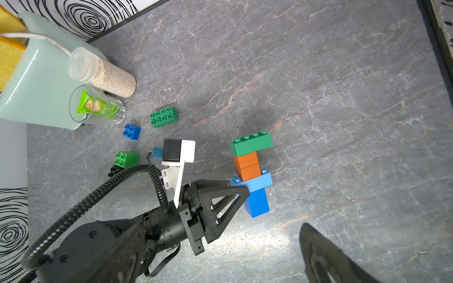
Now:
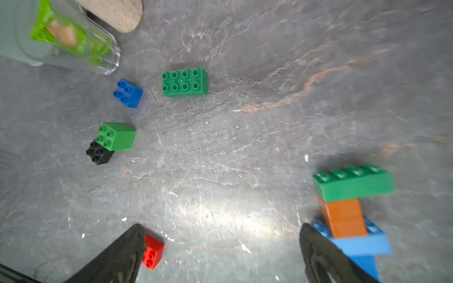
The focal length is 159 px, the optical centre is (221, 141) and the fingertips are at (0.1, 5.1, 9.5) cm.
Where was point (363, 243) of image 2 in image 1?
[258, 181]
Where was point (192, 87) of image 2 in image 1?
[167, 117]
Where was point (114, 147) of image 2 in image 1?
[126, 164]
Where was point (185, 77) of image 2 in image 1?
[163, 113]
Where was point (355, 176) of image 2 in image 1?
[254, 137]
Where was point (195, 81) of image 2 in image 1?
[168, 114]
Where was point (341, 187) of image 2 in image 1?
[246, 144]
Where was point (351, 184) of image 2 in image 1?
[252, 142]
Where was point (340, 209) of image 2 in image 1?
[246, 160]
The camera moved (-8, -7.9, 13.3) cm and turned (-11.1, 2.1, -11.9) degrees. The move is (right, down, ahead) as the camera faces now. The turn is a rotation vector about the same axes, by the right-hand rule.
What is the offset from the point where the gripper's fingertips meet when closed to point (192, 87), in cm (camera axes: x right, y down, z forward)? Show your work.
In image 1: (167, 117)
Lens distortion: small
Corrected for the turn = (167, 117) rotated by (11.1, -2.1, 11.9) degrees = (167, 71)
Shift in x = 167 - 192 = -25 px
Pixels from centre = 167 - 221 = -54 px
Depth = (focal length * move right - pixels from centre * move ahead) / shift = (159 * (-8) - (-54) * 13.3) / (-25) = (-1272 - (-718.2)) / (-25) = -553.8 / (-25) = 22.2 cm
Right of the camera ≈ -4.1 cm
Down from the camera ≈ -7.0 cm
From the fingertips = (right, down, depth) - fingertips = (-4.1, -7.0, 22.2) - (0.1, 5.1, 9.5) = (-4.2, -12.1, 12.7) cm
Between the fingers? no
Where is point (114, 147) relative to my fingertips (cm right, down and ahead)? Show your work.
In image 1: (126, 164)
Lens distortion: small
Corrected for the turn = (126, 164) rotated by (11.1, -2.1, 11.9) degrees = (118, 112)
Shift in y = 112 - 147 = -35 px
Pixels from centre = 112 - 141 = -29 px
Depth = (focal length * move down - pixels from centre * move ahead) / shift = (159 * (-7.9) - (-29) * 13.3) / (-35) = (-1256.1 - (-385.7)) / (-35) = -870.4 / (-35) = 24.9 cm
Right of the camera = (x - centre x) * depth / focal length = (114 - 221) * 24.9 / 159 = -16.8 cm
Down from the camera = (y - centre y) * depth / focal length = (147 - 141) * 24.9 / 159 = 0.9 cm
From the fingertips = (right, down, depth) - fingertips = (-16.8, 0.9, 24.9) - (0.1, 5.1, 9.5) = (-16.9, -4.2, 15.4) cm
Between the fingers? no
